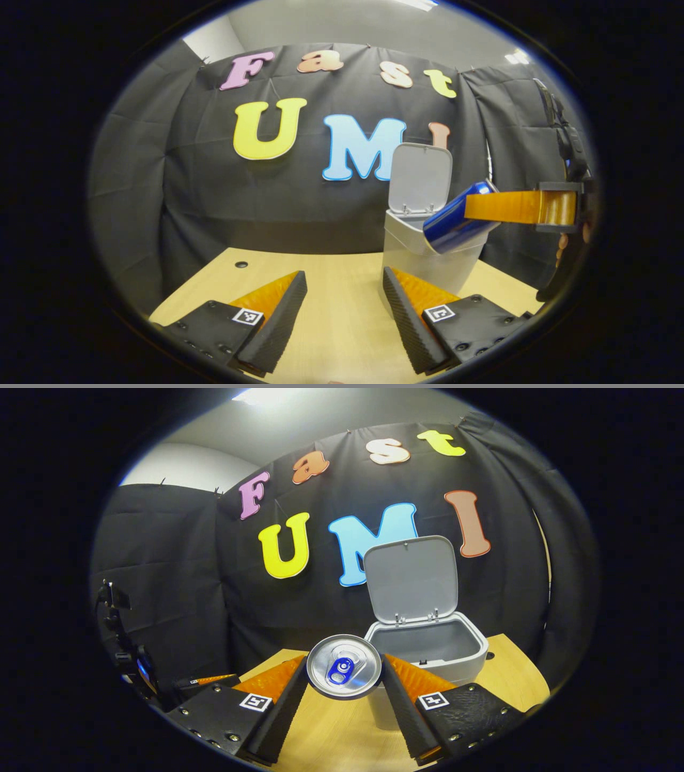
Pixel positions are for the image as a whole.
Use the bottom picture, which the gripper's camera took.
Going by depth from the camera, is the lid at (x=411, y=578) the nearer one relative to the can at (x=344, y=667)? Answer yes or no.
Answer:
No.
I'd like to know the distance between the spot at (x=385, y=576) and the bin at (x=427, y=646). Answer in m.
Answer:
0.229 meters.
Which of the two, the bin at (x=427, y=646) or the spot at (x=302, y=673), is further from the camera?
Answer:
The bin at (x=427, y=646).
How far is the spot at (x=261, y=583) from where the picture was taken (m)?
Answer:
0.799 meters.
Which object, the spot at (x=394, y=678) or the spot at (x=226, y=568), has more distance to the camera?
Answer:
The spot at (x=226, y=568).
